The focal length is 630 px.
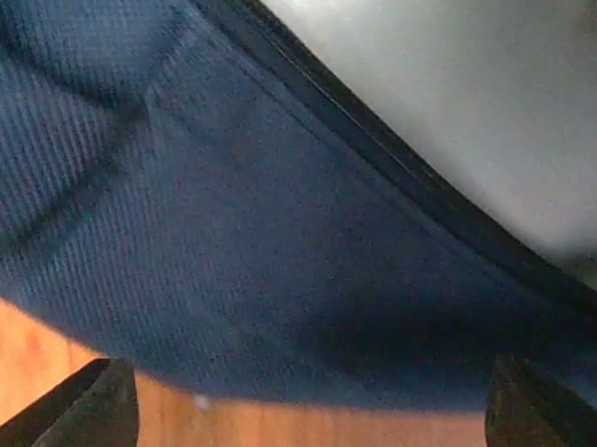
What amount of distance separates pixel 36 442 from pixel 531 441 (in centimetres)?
5.7

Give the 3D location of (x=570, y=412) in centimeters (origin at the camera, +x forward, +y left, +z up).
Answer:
(7.4, -3.2, -2.2)

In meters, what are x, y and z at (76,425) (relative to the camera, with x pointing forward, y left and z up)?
(0.075, 0.026, -0.023)

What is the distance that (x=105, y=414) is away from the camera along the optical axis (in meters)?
0.08

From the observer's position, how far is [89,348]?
12.7 cm

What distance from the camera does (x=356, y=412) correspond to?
0.512 feet

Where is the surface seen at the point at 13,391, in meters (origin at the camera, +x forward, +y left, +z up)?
(0.126, 0.056, -0.033)

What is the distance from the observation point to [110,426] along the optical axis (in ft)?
0.28

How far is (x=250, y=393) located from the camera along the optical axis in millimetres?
142

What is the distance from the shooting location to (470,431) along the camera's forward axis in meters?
0.17

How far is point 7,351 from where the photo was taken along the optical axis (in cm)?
12.4

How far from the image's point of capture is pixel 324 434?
15.3 cm

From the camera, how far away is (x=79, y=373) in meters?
0.09
